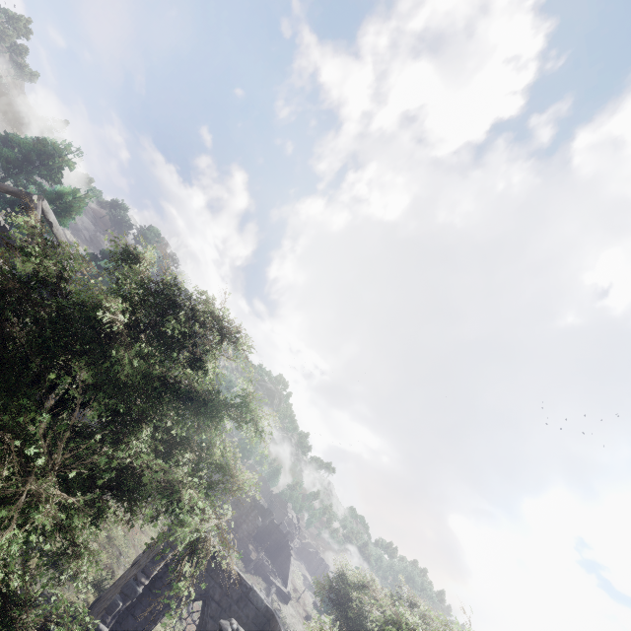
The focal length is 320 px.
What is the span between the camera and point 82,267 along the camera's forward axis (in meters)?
6.60

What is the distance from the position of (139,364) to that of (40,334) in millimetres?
2135

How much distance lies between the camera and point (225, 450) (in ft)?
27.3

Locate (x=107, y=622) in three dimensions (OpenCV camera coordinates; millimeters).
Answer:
(-6414, 9491, 9750)

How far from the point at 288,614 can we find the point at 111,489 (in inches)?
1798

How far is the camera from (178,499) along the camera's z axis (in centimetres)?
534

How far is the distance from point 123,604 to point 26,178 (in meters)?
34.6

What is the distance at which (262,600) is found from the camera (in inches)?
518

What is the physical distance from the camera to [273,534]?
48.8 metres

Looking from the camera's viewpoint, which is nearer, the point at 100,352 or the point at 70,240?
the point at 100,352

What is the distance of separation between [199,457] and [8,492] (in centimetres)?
475

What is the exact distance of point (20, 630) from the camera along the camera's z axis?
348cm

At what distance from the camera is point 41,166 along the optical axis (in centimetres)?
2889

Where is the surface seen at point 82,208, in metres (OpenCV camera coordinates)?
(-17.89, -8.21, 24.20)

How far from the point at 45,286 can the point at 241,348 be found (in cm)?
412

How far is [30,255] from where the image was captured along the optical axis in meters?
6.11

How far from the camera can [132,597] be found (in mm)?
10398

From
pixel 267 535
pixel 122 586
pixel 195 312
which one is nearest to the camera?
pixel 195 312

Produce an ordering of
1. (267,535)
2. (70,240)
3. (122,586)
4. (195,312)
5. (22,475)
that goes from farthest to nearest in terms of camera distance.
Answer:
1. (70,240)
2. (267,535)
3. (122,586)
4. (195,312)
5. (22,475)

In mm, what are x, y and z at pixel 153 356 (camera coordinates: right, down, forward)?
(-3048, 769, 5930)

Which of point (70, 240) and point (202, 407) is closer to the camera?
point (202, 407)

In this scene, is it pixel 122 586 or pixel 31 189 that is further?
pixel 31 189

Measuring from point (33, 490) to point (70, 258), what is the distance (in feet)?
16.0
